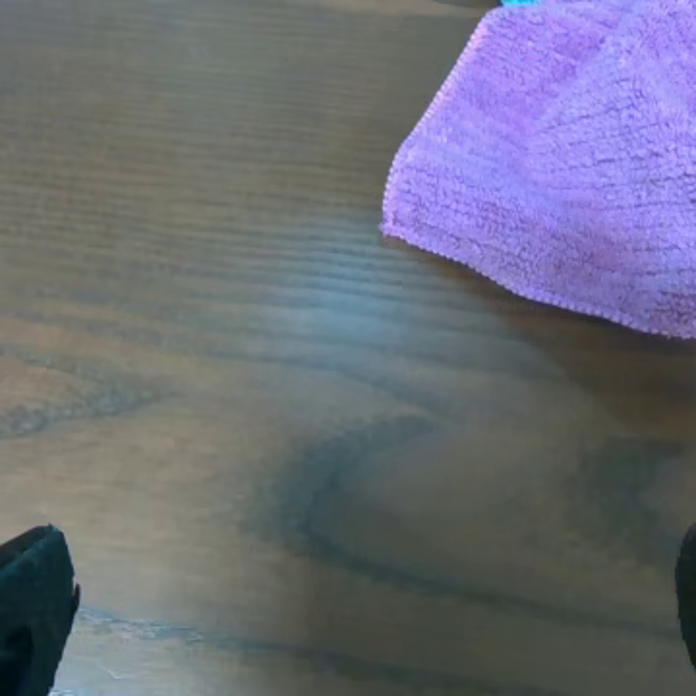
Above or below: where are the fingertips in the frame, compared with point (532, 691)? Above
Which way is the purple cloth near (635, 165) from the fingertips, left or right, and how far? Right 8.0 cm
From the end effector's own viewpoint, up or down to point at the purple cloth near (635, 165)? Up
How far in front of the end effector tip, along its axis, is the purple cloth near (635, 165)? 12.1 cm
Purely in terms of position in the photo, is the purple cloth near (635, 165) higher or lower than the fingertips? Higher
